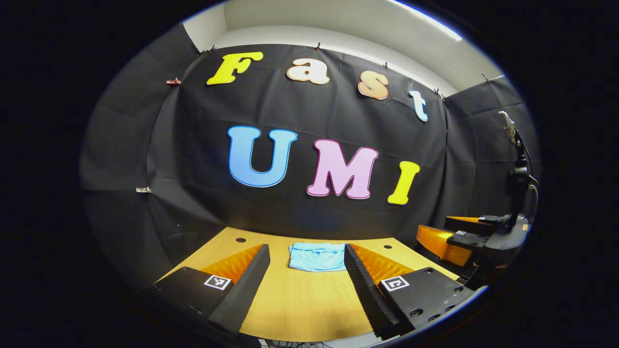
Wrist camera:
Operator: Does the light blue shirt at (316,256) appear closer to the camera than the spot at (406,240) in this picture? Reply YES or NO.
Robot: YES
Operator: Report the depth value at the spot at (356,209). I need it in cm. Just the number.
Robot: 83
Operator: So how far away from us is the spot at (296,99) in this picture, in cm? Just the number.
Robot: 68
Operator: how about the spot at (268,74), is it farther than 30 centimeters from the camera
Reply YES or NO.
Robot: YES
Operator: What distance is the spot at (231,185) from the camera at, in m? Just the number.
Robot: 0.69
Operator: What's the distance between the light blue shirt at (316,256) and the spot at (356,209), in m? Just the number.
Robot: 0.37
